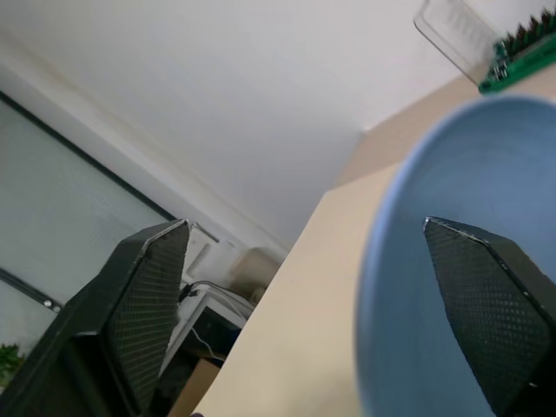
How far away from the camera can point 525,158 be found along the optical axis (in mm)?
134

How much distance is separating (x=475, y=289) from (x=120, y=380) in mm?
76

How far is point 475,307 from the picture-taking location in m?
0.076

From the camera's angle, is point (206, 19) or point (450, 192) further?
point (206, 19)

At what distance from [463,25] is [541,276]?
61.8 centimetres

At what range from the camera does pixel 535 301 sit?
0.061m

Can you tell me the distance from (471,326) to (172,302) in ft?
0.236

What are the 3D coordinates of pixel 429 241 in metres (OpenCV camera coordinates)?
(0.045, 0.009, 0.099)

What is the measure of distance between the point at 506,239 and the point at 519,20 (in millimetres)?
637

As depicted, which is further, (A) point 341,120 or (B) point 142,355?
(A) point 341,120

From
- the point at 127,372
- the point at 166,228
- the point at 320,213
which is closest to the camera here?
the point at 127,372

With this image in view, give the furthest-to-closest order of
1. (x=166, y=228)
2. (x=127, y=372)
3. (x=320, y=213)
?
(x=320, y=213) → (x=166, y=228) → (x=127, y=372)

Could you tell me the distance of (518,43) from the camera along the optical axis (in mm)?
496

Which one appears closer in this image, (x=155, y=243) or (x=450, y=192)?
(x=155, y=243)

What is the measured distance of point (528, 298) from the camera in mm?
62

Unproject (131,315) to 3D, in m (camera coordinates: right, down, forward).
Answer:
(-0.027, 0.020, 0.064)

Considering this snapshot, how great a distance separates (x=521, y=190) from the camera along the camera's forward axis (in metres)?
0.137

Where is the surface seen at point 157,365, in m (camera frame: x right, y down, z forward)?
(-0.026, 0.035, 0.075)

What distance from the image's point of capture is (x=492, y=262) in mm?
71

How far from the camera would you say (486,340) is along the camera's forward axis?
72 mm

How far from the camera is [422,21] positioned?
1.697 ft

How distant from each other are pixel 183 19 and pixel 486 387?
94.8 centimetres
